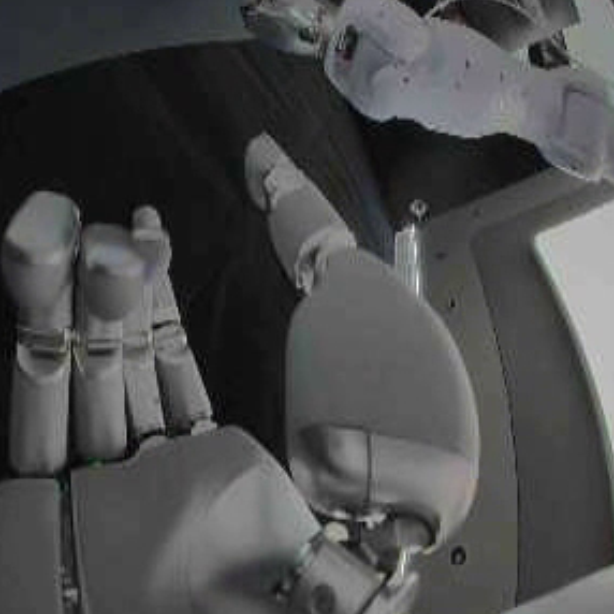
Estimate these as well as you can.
distance camera to the surface at (132, 37): 26.9 cm
front-most of the surface at (185, 5), the surface at (93, 46): the surface at (93, 46)
depth of the surface at (179, 31): 35.5 cm
